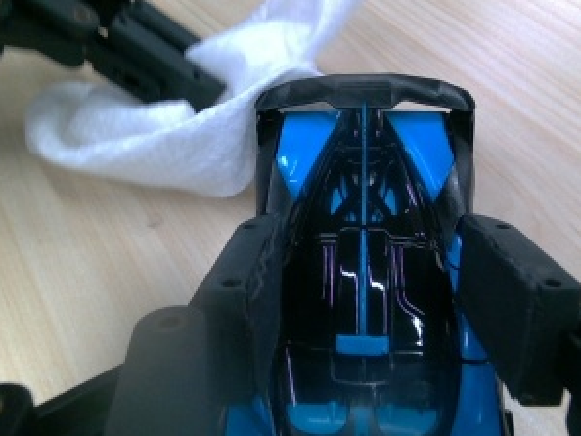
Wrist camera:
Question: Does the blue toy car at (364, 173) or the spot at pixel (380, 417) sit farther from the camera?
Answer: the blue toy car at (364, 173)

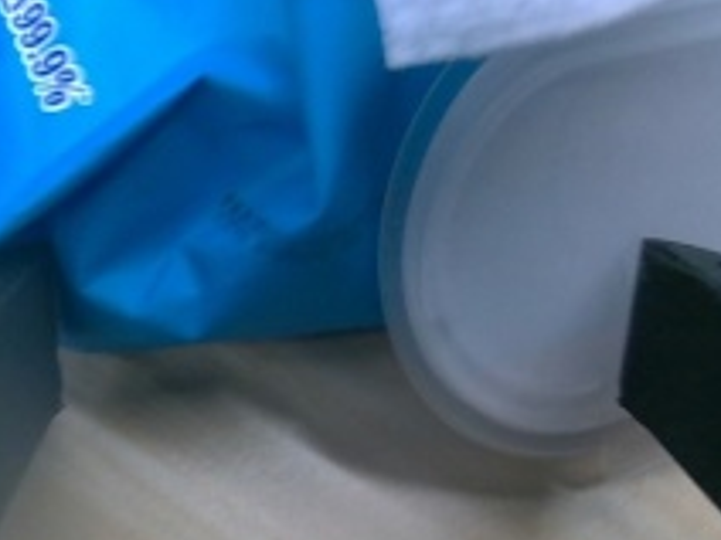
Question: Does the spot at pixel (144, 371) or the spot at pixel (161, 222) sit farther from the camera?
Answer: the spot at pixel (144, 371)

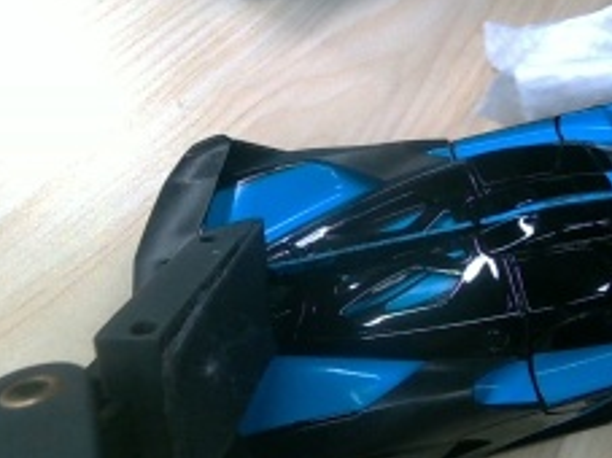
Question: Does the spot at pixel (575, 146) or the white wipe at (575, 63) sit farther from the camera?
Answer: the white wipe at (575, 63)

